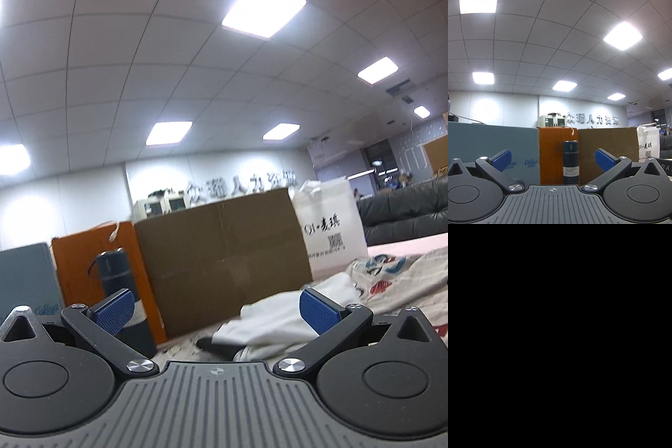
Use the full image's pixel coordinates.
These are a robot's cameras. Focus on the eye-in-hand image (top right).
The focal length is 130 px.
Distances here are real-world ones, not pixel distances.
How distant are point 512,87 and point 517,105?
625 mm

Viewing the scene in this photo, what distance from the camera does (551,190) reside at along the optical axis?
5.7cm

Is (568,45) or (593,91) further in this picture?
(593,91)

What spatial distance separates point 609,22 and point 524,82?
2.731 metres

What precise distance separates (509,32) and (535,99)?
278.2 centimetres

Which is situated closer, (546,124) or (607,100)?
(546,124)

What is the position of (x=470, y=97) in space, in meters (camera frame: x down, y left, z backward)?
(-0.521, 2.896, -3.437)

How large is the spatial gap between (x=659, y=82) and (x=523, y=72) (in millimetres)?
4236

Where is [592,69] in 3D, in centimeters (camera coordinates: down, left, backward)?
(-105.8, -81.9, -300.5)

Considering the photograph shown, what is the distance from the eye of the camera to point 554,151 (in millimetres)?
525

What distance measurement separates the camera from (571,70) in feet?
10.022

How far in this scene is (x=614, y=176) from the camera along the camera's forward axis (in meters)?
0.069

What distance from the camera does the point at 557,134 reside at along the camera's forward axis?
54.3 cm

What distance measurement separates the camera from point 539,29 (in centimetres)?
173.9

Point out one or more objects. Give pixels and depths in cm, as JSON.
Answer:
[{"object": "dark flask", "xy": [570, 162], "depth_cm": 47.7}, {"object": "orange box", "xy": [551, 155], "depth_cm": 52.0}, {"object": "blue-grey box", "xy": [480, 146], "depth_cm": 35.6}]

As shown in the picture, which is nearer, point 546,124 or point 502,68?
point 502,68

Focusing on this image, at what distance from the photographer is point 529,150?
46.0cm

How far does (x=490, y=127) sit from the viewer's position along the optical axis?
39.4 cm
